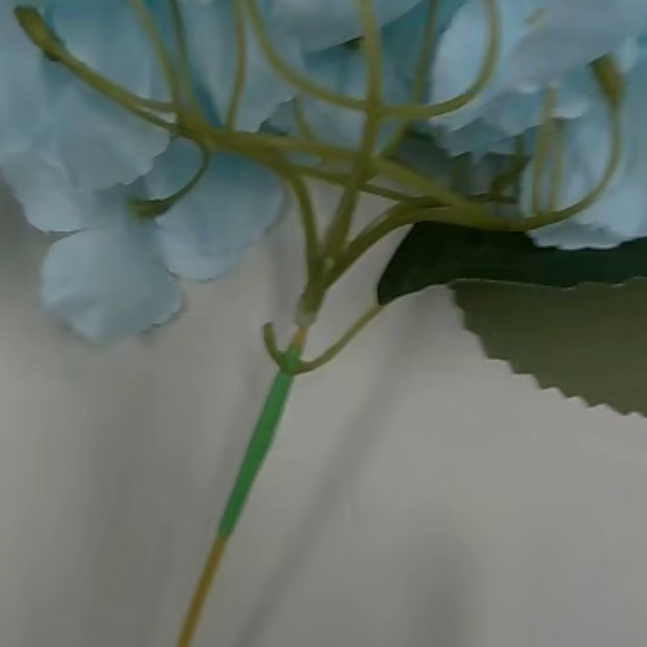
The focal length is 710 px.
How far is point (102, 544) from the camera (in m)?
0.19
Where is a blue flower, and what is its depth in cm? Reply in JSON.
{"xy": [118, 261], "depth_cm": 17.0}
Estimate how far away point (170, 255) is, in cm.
17.6
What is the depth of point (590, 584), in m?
0.17
